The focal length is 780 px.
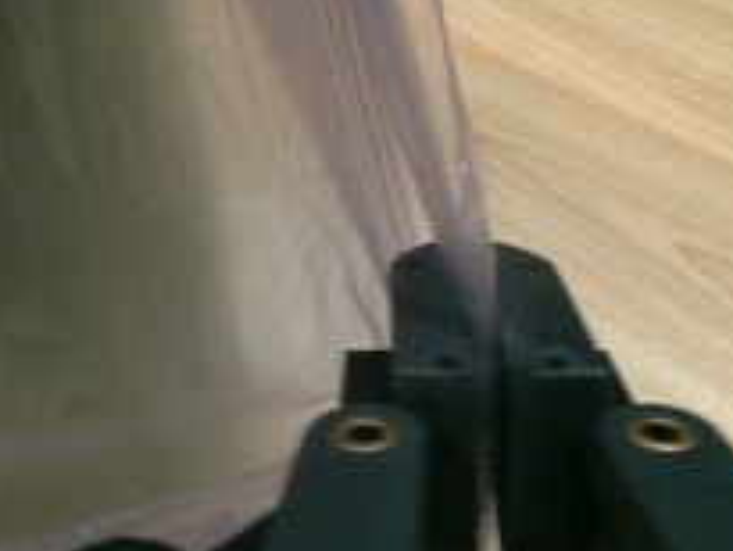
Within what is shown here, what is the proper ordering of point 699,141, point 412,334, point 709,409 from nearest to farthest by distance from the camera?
point 412,334
point 709,409
point 699,141

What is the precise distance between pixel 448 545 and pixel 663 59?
0.819ft

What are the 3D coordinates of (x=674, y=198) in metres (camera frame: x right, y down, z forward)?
(0.098, -0.024, 0.241)

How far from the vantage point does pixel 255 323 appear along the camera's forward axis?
0.734ft

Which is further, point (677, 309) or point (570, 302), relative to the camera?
point (677, 309)

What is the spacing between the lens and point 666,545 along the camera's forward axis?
2.16 inches

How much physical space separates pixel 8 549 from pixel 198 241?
93 millimetres

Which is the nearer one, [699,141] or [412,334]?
[412,334]

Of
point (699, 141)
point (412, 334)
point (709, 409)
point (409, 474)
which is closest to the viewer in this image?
point (409, 474)

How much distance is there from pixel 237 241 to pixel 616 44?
0.16 m

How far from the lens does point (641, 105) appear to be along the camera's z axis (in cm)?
26.6

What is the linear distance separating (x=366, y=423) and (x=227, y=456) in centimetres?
15.4

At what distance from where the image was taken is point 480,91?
10.83 inches

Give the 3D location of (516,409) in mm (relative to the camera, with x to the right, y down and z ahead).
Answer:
(15, 13, 76)

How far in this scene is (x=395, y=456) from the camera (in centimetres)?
6.6

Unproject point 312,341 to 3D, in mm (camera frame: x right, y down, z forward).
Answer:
(-15, 18, 221)

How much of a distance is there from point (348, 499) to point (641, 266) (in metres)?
0.19

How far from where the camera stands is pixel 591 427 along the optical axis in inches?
2.97

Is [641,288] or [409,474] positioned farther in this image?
[641,288]

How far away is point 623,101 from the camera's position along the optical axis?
0.27 m

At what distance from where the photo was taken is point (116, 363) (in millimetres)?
225

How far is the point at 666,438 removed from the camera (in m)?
0.07

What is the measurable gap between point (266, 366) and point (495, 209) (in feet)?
0.28
